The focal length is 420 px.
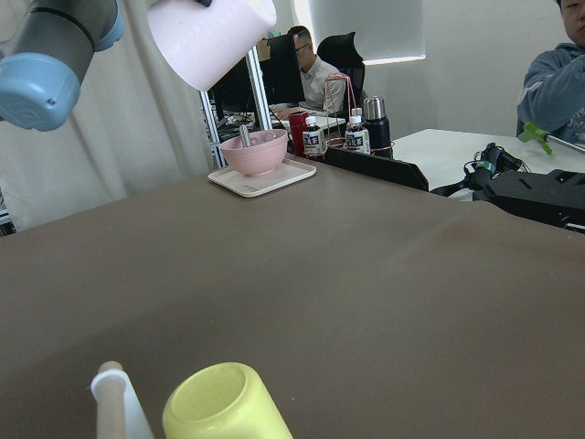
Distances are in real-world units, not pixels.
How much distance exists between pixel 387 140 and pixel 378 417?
0.91 metres

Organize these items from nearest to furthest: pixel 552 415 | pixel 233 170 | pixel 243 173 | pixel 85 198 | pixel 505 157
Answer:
pixel 552 415, pixel 505 157, pixel 243 173, pixel 233 170, pixel 85 198

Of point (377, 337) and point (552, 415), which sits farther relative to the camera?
point (377, 337)

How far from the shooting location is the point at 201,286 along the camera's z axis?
26.81 inches

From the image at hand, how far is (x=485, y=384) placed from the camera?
1.319ft

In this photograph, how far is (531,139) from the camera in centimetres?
131.8

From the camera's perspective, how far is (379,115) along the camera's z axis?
1158 mm

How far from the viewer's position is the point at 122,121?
1687 mm

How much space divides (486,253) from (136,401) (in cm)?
52.4

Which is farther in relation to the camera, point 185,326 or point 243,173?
point 243,173

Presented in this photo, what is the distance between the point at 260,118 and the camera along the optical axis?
54.58 inches

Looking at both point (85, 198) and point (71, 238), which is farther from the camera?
point (85, 198)

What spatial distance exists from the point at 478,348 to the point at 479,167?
2.078 feet

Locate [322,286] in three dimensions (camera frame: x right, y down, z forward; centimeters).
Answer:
(4.1, 10.0, 61.4)

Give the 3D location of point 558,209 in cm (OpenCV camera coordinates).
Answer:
(41.2, -1.3, 65.7)

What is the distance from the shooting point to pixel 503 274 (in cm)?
55.5

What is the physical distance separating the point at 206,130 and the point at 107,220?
0.89 meters

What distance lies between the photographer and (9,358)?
1.960 feet

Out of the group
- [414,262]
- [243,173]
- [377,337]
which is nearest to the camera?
[377,337]

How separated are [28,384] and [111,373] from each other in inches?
15.65

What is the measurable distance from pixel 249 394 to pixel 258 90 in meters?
1.23

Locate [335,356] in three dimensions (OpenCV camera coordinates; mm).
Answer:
(47, 156, 477)

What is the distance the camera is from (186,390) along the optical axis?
0.790 feet
